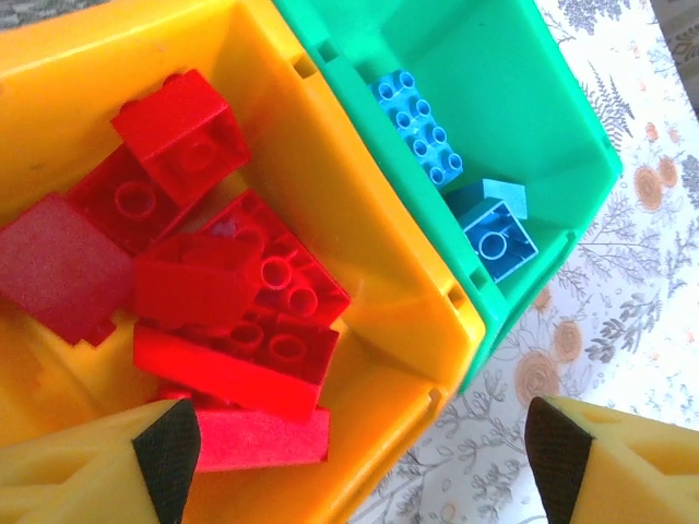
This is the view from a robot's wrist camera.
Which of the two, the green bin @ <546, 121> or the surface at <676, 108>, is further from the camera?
The surface at <676, 108>.
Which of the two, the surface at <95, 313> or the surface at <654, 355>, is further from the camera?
The surface at <654, 355>.
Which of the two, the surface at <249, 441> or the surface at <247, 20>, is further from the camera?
The surface at <249, 441>.
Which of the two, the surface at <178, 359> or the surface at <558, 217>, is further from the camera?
The surface at <558, 217>.
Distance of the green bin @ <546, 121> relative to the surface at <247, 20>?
Approx. 145 mm.
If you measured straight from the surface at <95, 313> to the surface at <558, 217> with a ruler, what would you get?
Approx. 213 mm.
